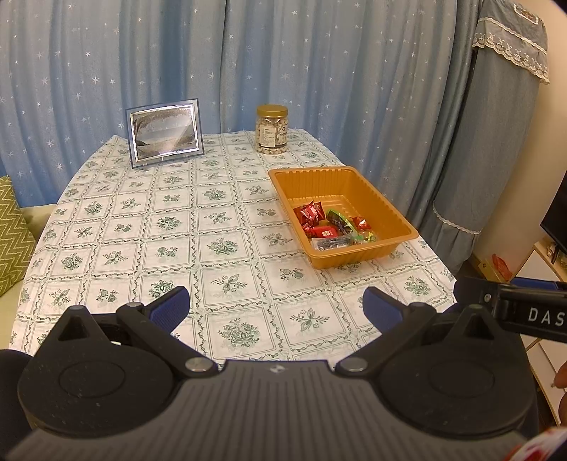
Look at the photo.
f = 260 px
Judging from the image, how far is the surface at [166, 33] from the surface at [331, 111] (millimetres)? 773 mm
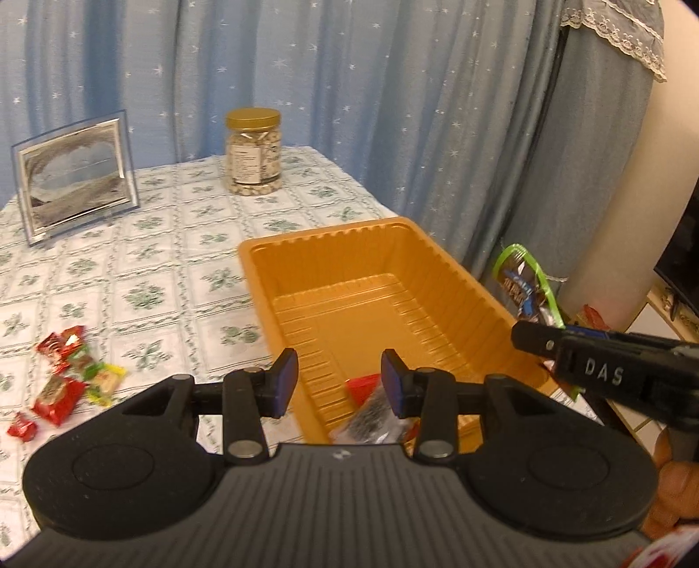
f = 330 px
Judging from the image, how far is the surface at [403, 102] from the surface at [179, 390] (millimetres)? 928 mm
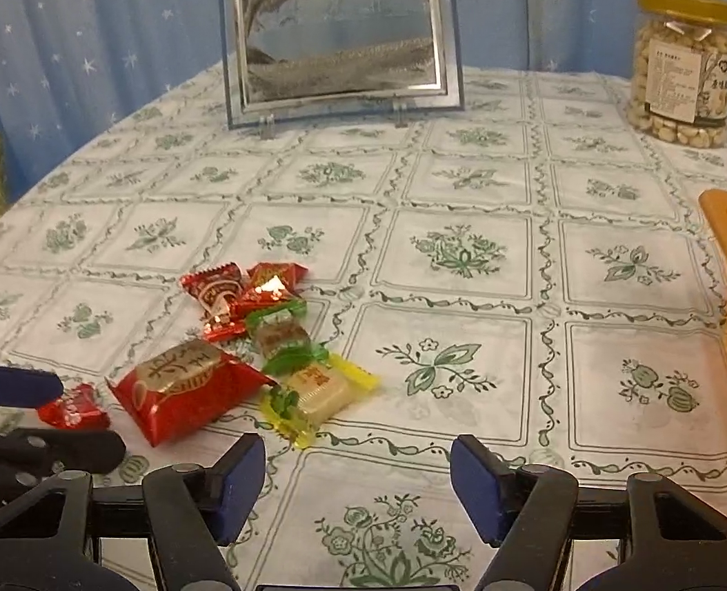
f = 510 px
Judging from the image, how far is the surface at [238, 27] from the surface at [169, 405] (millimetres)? 385 mm
